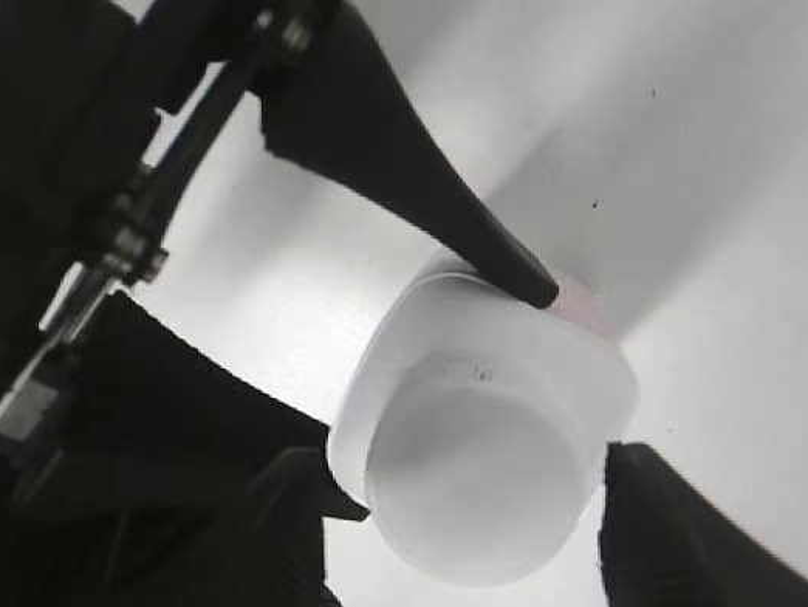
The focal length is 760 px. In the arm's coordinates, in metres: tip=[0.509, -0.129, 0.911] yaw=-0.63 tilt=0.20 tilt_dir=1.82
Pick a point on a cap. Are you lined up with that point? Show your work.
Cap: pixel (475, 482)
Where the gripper would land: (472, 473)
Gap right in the picture: about 0.001 m
Gap up in the picture: about -0.001 m
Picture right, in the arm's axes = (cos(yaw), sin(yaw)) = (cos(-0.63), sin(-0.63)) = (0.808, -0.589)
Picture up, in the arm's axes = (-sin(yaw), cos(yaw)) = (0.589, 0.808)
Move = gap right * picture right + gap up * picture up = 0.001 * (0.808, -0.589) + (-0.001) * (0.589, 0.808) = (0.000, -0.001) m
New position = tip + move = (0.509, -0.129) + (0.000, -0.001) = (0.509, -0.130) m
Length of the move = sqrt(0.000^2 + (-0.001)^2) = 0.001 m
Lined up (within 0.02 m)? 0.001 < 0.02, so yes
